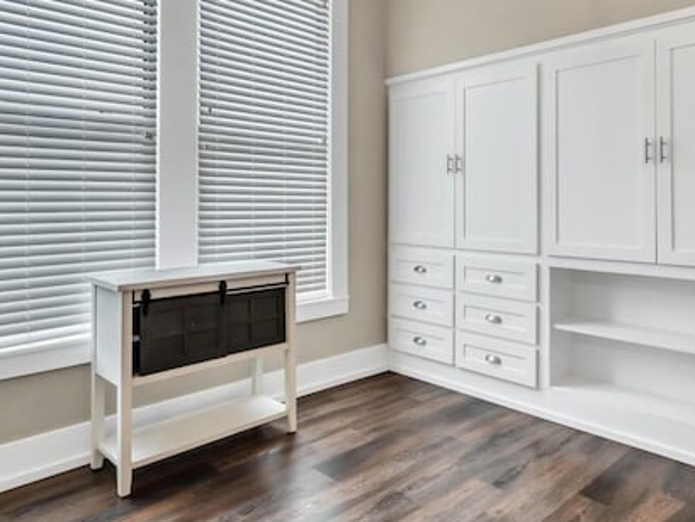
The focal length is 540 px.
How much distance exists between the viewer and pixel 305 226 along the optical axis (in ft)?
11.2

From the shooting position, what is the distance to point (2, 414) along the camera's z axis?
2366mm

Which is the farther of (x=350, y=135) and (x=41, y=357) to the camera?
(x=350, y=135)

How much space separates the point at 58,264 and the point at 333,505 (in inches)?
61.8

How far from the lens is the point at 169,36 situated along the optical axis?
2.69 meters

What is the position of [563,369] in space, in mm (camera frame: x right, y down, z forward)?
(1197, 600, 2964)

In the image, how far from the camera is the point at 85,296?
257 cm

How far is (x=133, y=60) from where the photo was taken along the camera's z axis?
2.63 meters

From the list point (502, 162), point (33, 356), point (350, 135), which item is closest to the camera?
point (33, 356)

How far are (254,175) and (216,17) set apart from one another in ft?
2.81

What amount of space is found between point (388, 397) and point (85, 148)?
2110mm

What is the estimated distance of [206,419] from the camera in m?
2.69

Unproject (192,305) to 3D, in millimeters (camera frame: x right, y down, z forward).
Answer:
(-667, 189, 2424)

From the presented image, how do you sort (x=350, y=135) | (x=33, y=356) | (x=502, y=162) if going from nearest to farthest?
(x=33, y=356) → (x=502, y=162) → (x=350, y=135)

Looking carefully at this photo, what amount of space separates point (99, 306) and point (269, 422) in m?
1.01

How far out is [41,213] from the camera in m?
2.41

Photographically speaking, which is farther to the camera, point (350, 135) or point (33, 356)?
point (350, 135)

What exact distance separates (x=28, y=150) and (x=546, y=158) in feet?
8.00

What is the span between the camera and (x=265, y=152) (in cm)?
318

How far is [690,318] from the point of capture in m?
2.55

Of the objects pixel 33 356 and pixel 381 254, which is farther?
pixel 381 254

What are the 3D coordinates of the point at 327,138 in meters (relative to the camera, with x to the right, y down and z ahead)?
(-0.12, -0.78, 3.46)

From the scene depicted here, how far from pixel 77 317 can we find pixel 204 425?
0.76 meters
